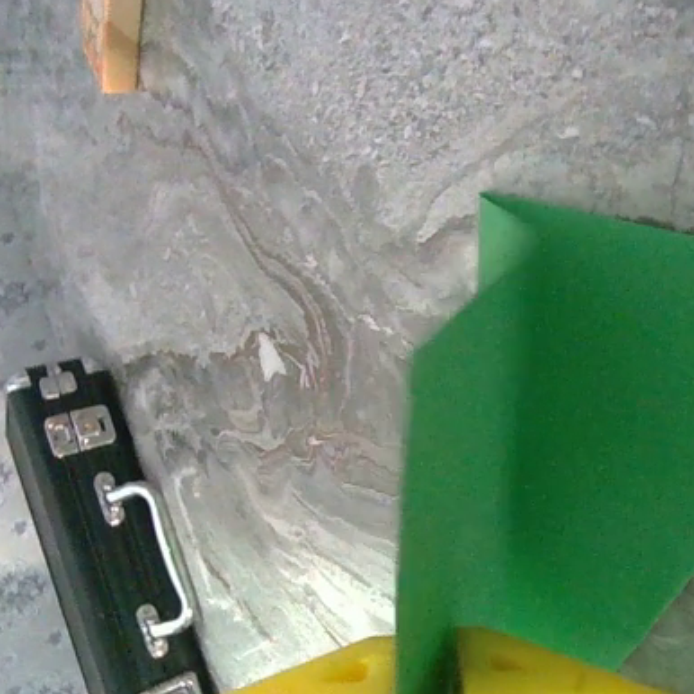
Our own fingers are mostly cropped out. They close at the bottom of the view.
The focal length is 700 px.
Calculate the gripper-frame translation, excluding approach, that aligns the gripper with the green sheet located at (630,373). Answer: Right by 3.2cm; up by 2.7cm
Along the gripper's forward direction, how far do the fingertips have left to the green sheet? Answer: 3.5cm
